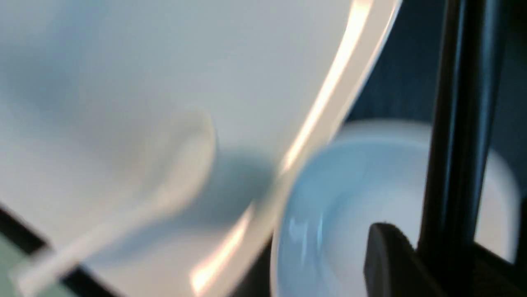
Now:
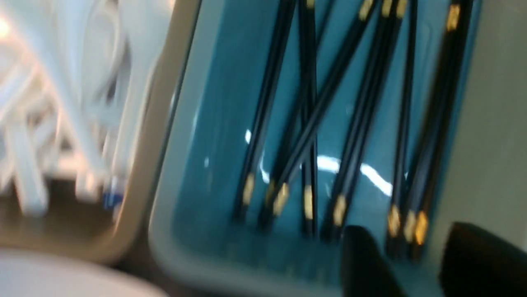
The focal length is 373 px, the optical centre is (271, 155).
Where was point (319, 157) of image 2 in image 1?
out of view
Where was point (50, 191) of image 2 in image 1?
out of view
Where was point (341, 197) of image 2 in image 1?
out of view
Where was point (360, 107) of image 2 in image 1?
out of view
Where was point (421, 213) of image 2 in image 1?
out of view
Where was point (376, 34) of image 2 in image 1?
out of view
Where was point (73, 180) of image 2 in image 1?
out of view
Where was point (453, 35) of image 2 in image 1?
out of view
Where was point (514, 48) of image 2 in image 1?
out of view
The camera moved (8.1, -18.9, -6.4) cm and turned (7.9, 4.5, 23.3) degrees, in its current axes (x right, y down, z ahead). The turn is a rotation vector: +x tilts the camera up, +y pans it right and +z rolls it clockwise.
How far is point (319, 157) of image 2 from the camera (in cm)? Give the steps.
Match in image 1: out of view, so can't triangulate
Depth ≈ 29.4 cm
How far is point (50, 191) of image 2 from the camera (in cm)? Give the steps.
Match in image 1: out of view, so can't triangulate
Depth ≈ 24.6 cm
